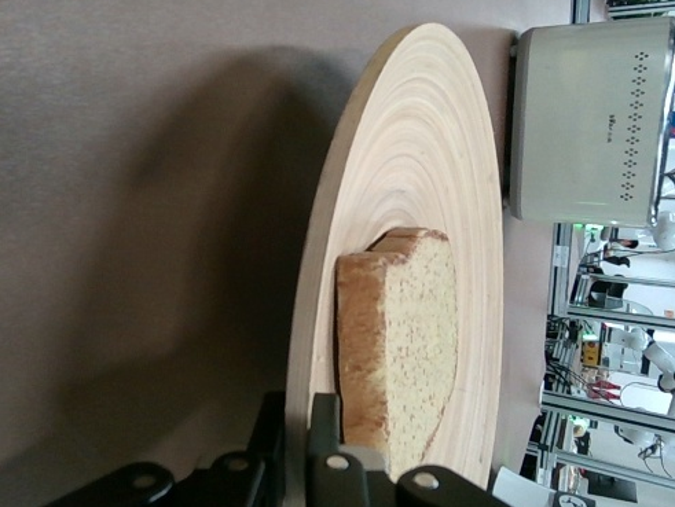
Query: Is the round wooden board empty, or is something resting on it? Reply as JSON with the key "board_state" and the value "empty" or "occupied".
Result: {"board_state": "occupied"}
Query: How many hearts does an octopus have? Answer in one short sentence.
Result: An octopus has three hearts.
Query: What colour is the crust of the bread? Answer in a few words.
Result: Golden brown.
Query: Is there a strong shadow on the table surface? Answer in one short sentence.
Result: Yes, a large dark shadow falls across the table surface.
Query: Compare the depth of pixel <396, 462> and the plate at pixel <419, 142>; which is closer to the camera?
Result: Pixel <396, 462>.
